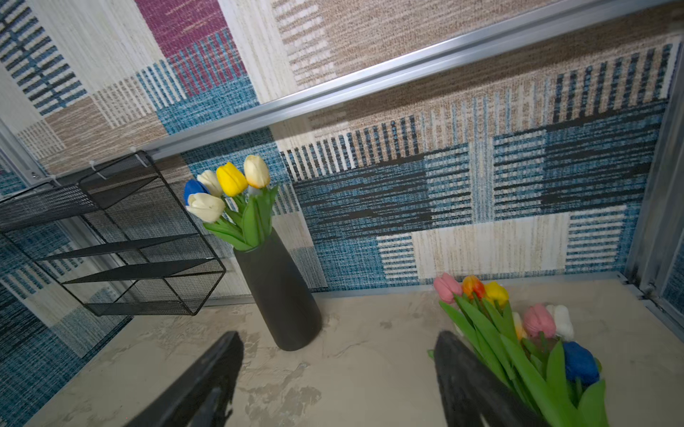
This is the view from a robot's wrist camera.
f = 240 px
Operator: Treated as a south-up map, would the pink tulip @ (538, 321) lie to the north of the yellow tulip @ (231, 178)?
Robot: yes
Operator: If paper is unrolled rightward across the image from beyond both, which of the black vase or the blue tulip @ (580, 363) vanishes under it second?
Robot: the blue tulip
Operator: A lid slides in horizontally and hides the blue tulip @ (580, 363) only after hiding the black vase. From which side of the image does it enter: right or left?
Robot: left
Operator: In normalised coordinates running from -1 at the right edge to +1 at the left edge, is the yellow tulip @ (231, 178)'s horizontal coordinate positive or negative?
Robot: positive
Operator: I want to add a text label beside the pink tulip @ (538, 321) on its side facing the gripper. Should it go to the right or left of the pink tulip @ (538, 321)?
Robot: left
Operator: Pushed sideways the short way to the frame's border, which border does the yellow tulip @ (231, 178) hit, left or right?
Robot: left
